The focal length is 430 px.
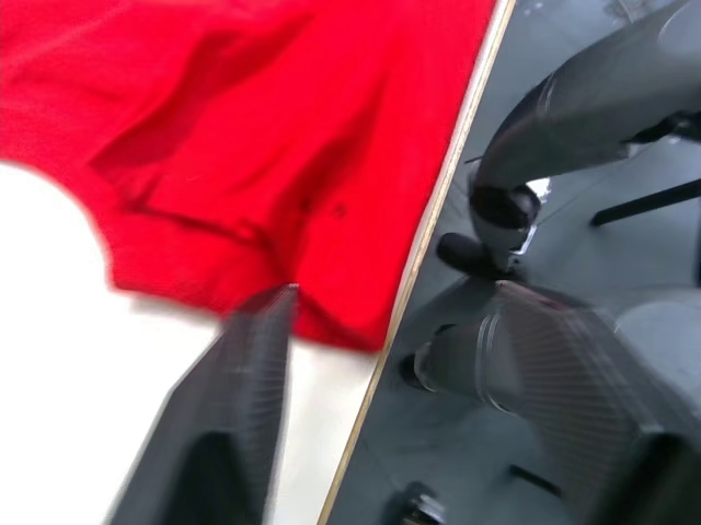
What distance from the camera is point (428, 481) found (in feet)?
2.432

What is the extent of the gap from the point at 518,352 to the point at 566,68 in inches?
15.20

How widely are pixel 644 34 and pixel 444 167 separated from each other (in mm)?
302

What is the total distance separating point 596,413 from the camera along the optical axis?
6.4 cm

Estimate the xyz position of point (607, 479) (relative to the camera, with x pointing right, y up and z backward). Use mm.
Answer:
(37, -32, -62)

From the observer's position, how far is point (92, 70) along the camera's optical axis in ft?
0.528

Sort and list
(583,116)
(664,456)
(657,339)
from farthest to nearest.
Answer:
(583,116) > (657,339) > (664,456)

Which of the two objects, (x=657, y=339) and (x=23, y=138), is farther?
(x=657, y=339)

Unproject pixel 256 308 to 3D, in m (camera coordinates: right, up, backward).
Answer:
(-0.018, -0.009, -0.081)

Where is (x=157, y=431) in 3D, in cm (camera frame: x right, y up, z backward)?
(-2.8, -2.4, -6.1)

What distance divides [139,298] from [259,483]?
0.272 ft

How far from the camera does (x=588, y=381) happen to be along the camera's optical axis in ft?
0.216

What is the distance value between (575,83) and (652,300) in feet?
0.743

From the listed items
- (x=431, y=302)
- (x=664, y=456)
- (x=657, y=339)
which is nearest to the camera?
(x=664, y=456)

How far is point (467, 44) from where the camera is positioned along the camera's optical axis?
0.161 m

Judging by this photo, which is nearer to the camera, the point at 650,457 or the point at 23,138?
the point at 650,457

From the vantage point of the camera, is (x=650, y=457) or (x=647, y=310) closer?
(x=650, y=457)

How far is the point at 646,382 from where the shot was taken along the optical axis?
0.062 m

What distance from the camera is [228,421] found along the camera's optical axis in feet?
0.191

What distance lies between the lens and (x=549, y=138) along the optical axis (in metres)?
0.412

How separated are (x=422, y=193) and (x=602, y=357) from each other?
8.5 centimetres

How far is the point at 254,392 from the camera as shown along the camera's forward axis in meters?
0.064

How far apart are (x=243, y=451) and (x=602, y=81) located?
16.01 inches
